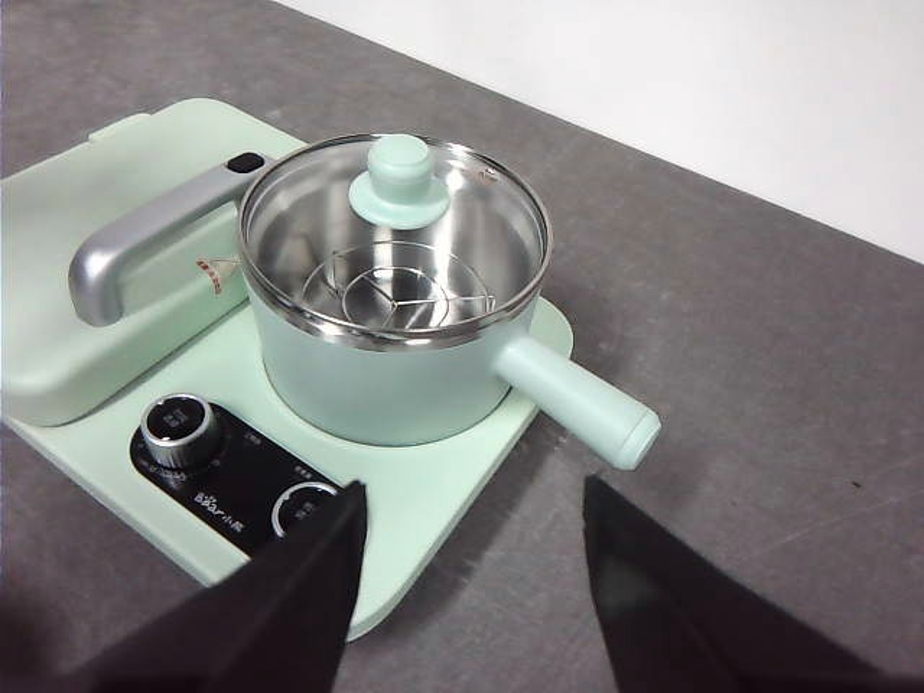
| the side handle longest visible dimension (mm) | 82 |
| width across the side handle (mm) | 29 |
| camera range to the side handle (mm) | 307 |
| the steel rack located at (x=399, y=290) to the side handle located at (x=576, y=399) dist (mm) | 127 |
